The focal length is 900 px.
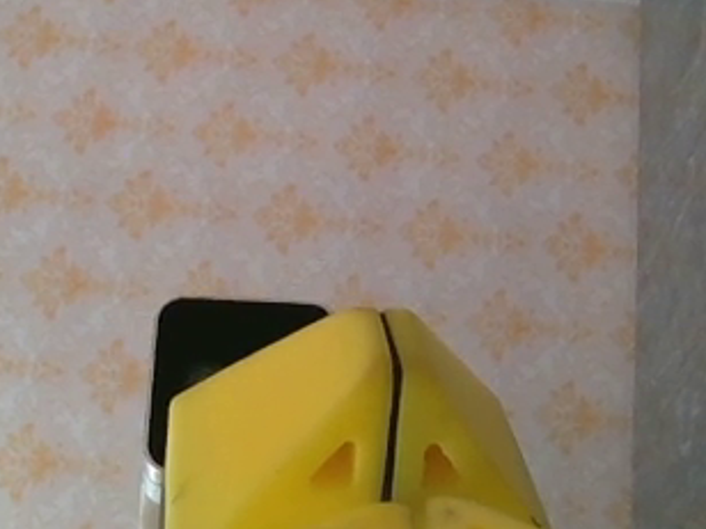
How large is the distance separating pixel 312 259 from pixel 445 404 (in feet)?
2.153

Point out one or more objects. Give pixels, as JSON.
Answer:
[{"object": "dark block", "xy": [234, 346]}]

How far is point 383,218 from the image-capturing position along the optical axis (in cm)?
76.4

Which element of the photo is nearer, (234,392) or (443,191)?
(234,392)

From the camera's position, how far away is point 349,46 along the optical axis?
31.24 inches

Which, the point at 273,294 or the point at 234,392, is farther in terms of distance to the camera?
the point at 273,294

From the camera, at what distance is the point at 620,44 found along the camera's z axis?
78.7 centimetres

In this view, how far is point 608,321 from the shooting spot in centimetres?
74.1

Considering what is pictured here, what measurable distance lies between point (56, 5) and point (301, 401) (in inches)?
30.85

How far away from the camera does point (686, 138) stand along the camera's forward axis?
577mm

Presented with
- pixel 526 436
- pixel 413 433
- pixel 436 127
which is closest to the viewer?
pixel 413 433

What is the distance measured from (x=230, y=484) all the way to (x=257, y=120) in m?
0.695

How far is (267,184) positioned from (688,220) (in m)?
0.359

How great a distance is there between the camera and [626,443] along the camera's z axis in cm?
72.1

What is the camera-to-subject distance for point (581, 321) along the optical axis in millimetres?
742

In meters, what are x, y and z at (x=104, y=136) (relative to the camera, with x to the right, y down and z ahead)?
(-0.212, -0.111, 0.782)

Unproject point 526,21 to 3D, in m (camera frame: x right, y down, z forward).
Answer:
(0.158, -0.221, 0.794)

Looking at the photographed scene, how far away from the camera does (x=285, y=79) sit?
789 mm
